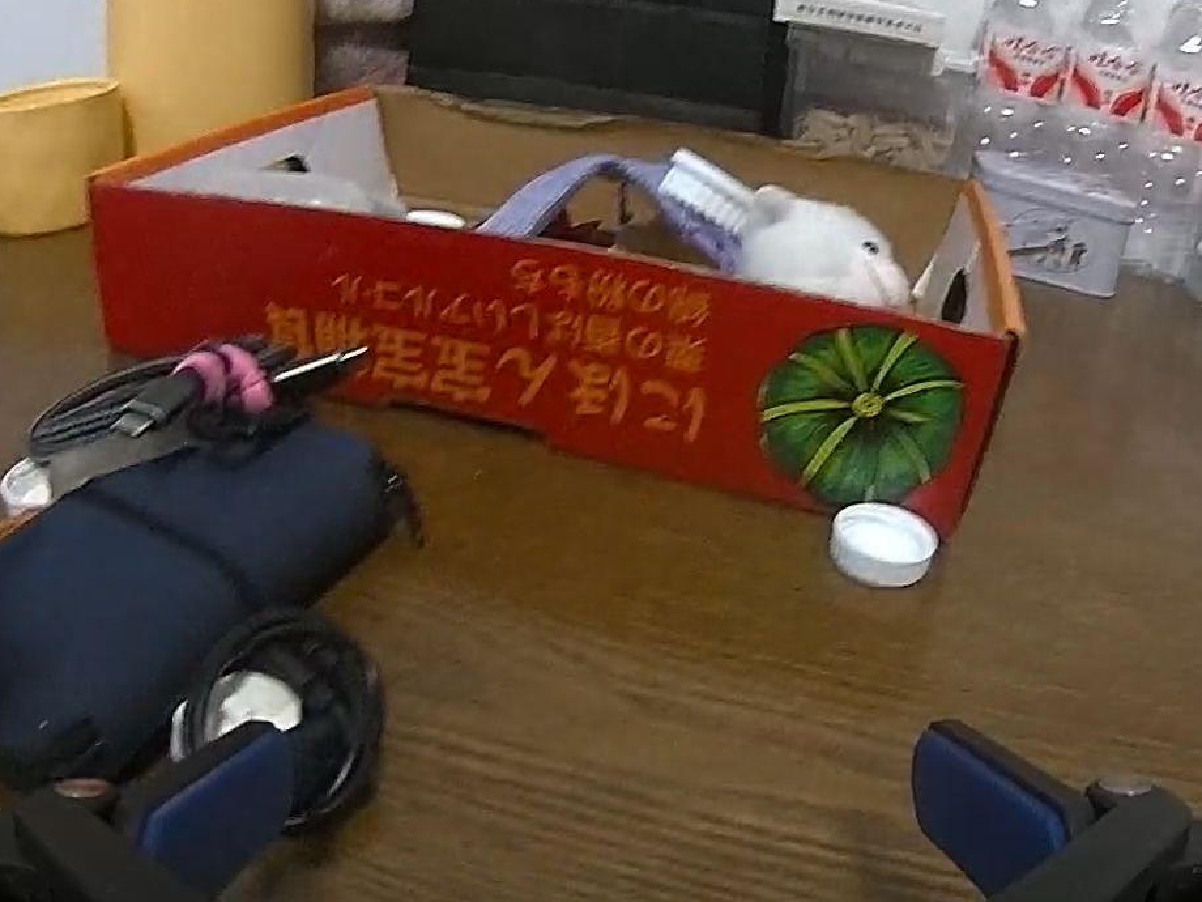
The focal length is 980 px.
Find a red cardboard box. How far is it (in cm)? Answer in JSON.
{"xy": [640, 362], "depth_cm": 28.5}
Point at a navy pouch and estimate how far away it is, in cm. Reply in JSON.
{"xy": [59, 651], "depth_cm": 17.8}
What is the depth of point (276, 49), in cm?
53.3
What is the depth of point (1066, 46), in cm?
55.6
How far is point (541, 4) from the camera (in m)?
0.590
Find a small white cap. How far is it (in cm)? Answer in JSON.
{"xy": [879, 544], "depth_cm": 26.8}
